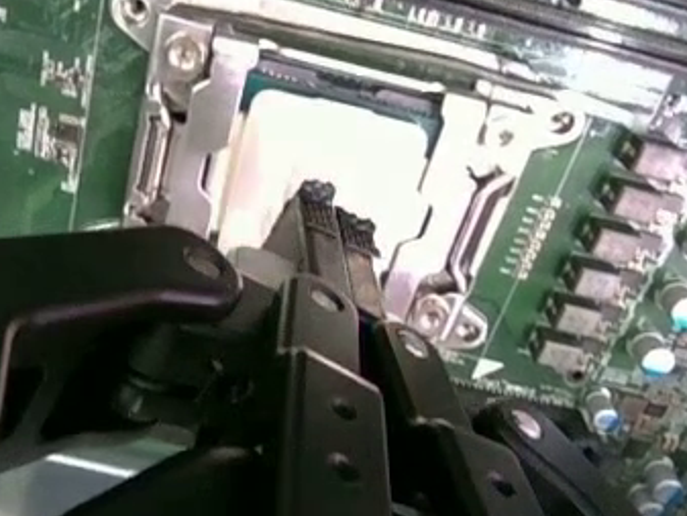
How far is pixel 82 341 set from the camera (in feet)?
0.31

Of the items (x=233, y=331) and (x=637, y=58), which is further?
(x=637, y=58)

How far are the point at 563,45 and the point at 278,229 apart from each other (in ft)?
0.23

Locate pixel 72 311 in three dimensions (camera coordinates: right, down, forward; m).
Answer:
(-0.030, 0.006, 0.088)

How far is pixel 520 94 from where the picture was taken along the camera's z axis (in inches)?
7.00

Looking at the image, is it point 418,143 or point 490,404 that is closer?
point 490,404

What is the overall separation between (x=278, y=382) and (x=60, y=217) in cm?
11.3

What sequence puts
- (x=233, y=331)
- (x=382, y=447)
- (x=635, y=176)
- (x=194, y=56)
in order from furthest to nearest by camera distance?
1. (x=635, y=176)
2. (x=194, y=56)
3. (x=233, y=331)
4. (x=382, y=447)

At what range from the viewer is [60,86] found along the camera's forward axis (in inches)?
6.82

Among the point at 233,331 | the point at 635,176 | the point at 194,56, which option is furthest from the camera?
the point at 635,176

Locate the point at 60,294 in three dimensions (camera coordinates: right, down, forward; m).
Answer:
(-0.032, 0.004, 0.089)

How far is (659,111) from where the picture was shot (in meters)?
0.18

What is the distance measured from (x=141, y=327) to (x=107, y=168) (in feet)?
0.30

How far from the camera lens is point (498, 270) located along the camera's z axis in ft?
0.65

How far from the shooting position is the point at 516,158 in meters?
0.18

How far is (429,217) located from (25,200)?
94 mm

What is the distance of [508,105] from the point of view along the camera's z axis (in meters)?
0.18

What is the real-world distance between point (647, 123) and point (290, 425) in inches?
5.15

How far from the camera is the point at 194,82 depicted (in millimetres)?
170

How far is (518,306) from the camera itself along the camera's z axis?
204mm

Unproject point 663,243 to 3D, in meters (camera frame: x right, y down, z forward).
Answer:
(0.074, -0.003, 0.198)

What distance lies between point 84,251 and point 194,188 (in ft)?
0.26
